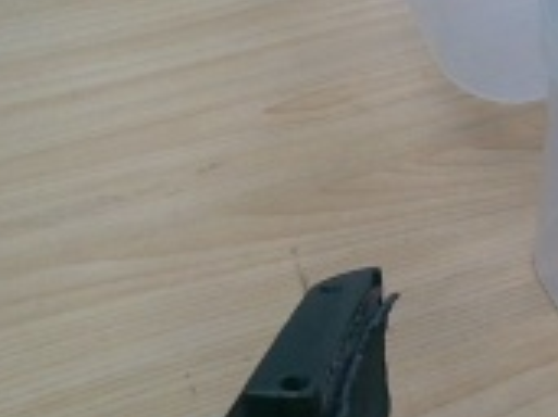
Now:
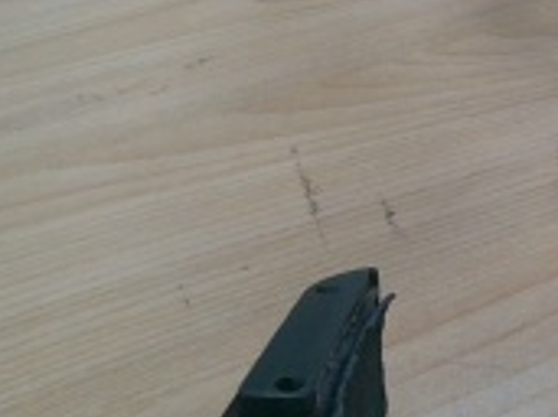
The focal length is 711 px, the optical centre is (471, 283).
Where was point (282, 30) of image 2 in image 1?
[286, 139]
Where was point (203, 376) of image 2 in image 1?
out of view
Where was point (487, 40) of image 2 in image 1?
[470, 152]
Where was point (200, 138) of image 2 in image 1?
[209, 237]
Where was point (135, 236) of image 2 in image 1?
[148, 327]
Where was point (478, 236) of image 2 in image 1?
[457, 332]
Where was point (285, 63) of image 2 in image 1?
[288, 170]
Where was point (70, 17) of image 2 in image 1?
[94, 123]
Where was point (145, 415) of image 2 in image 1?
out of view
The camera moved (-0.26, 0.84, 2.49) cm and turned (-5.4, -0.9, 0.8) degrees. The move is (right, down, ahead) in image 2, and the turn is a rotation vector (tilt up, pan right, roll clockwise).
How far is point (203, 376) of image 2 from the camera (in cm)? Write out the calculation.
Match in image 1: out of view, so can't triangulate
Estimated depth: about 18.8 cm
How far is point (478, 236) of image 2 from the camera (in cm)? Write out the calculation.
Match in image 1: (457, 332)
Lens distortion: small
Without the rotation = (457, 332) rotated by (5.4, 0.9, -0.8) degrees = (468, 265)
Disparity in y = 265 - 236 = 29 px
Pixels from centre = 265 - 283 = -18 px
Depth = (focal length * move down - pixels from centre * move ahead) / disparity = (711 * 0.84 - (-18) * 2.49) / 29 = (597.24 - (-44.82)) / 29 = 642.06 / 29 = 22.1 cm
